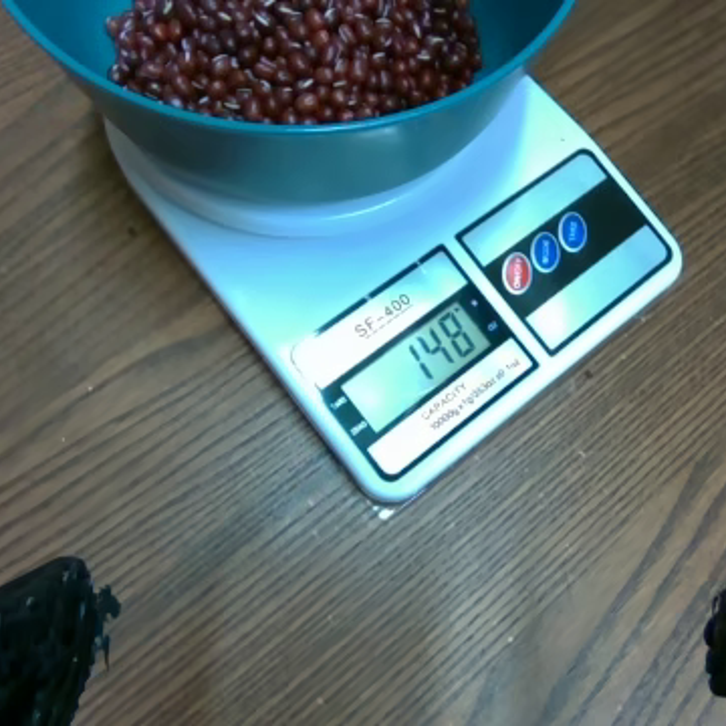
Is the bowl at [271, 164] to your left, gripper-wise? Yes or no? yes
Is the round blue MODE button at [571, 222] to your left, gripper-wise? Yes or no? no
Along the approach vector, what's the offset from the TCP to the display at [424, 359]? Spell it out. thirteen centimetres
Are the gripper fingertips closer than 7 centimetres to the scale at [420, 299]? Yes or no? no
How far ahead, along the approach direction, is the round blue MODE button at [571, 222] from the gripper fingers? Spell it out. seventeen centimetres
